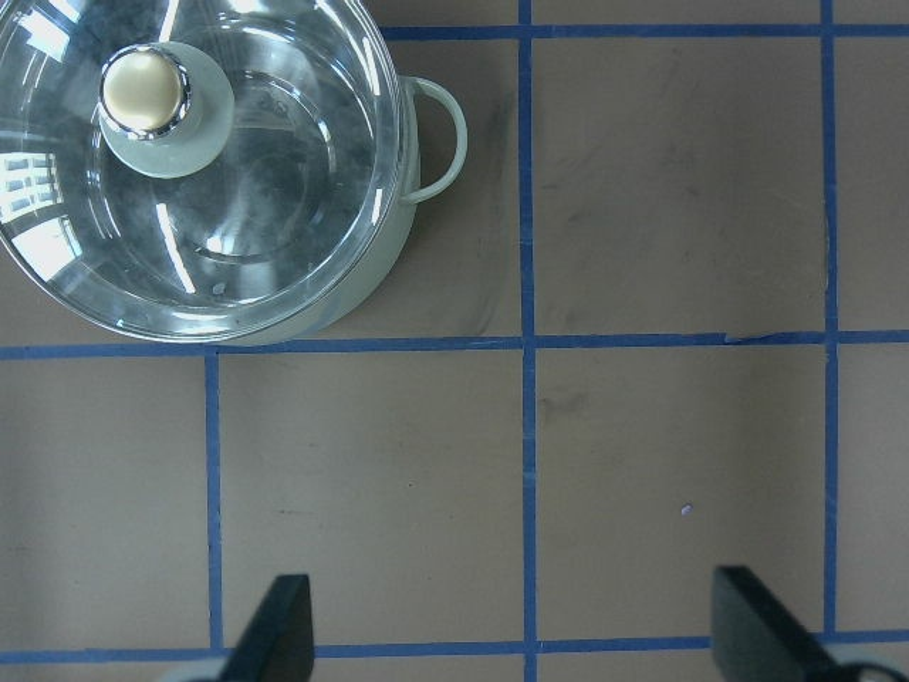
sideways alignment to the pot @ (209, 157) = 13.9 centimeters left
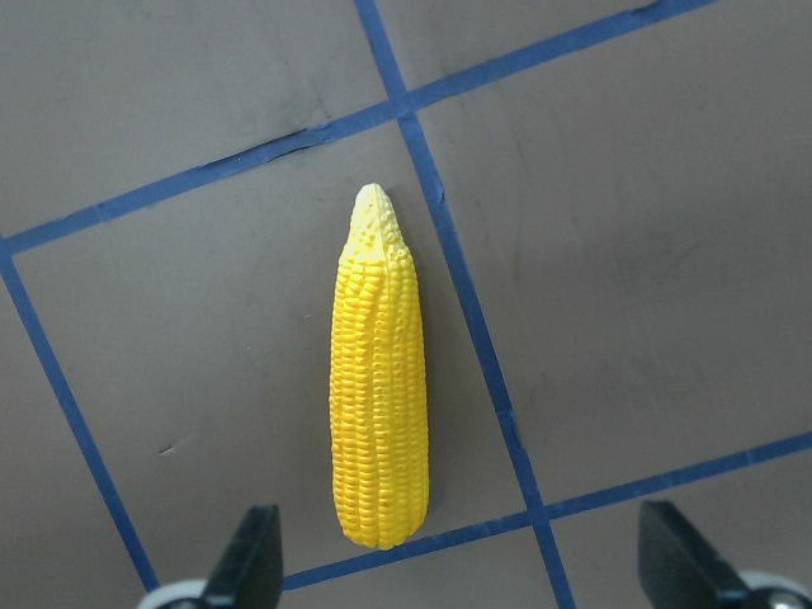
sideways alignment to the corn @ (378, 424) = 2.7 centimeters left
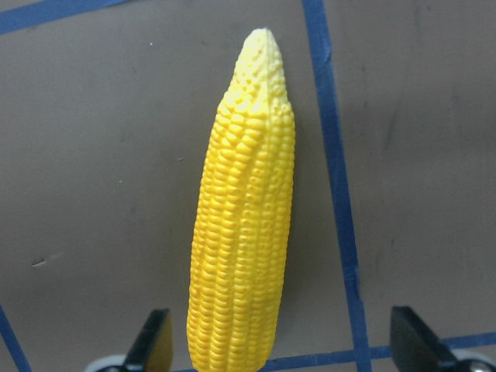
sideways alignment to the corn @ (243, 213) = 1.5 centimeters left
